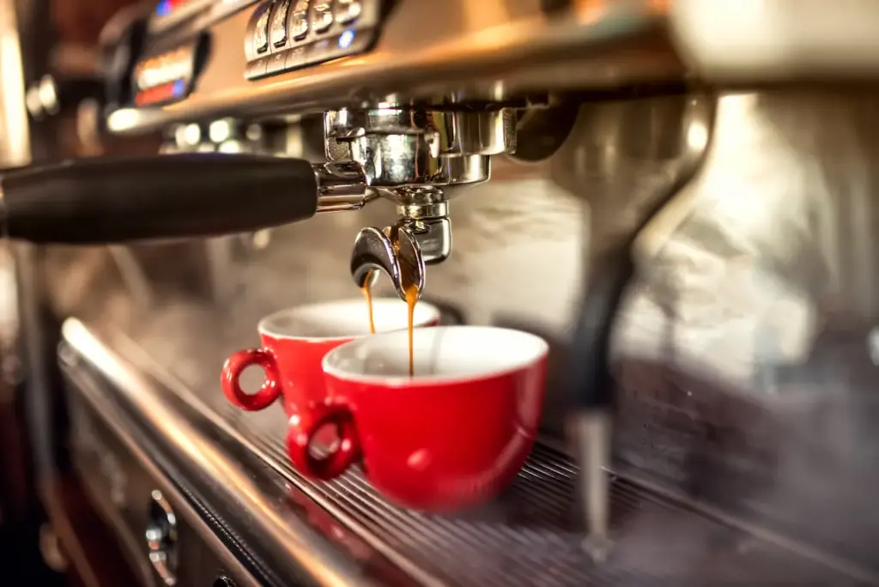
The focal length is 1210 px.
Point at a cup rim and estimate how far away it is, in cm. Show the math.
Position in the image: (433, 377)
Edges: (323, 368), (548, 351)
Apparent size = sqrt((548 - 323)**2 + (368 - 351)**2) = 226 px
Physical size ~ 8.2 cm
Distance from the camera = focal length * physical size / apparent size = 1210 * 8.2 / 226 = 43.9 cm
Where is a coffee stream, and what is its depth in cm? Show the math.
Position in the image: (409, 299)
Edges: (391, 228), (409, 376)
Apparent size = sqrt((409 - 391)**2 + (376 - 228)**2) = 149 px
Physical size ~ 5.9 cm
Distance from the camera = focal length * physical size / apparent size = 1210 * 5.9 / 149 = 47.9 cm
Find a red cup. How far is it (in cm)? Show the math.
Position in the image: (428, 414)
Edges: (287, 438), (542, 393)
Apparent size = sqrt((542 - 287)**2 + (438 - 393)**2) = 259 px
Physical size ~ 9.6 cm
Distance from the camera = focal length * physical size / apparent size = 1210 * 9.6 / 259 = 44.8 cm
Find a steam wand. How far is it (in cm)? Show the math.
Position in the image: (608, 311)
Edges: (586, 550), (692, 97)
Apparent size = sqrt((692 - 586)**2 + (550 - 97)**2) = 465 px
Physical size ~ 18.8 cm
Distance from the camera = focal length * physical size / apparent size = 1210 * 18.8 / 465 = 48.9 cm
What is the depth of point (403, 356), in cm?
50.8
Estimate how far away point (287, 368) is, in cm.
51.9
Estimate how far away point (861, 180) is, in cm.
41.4
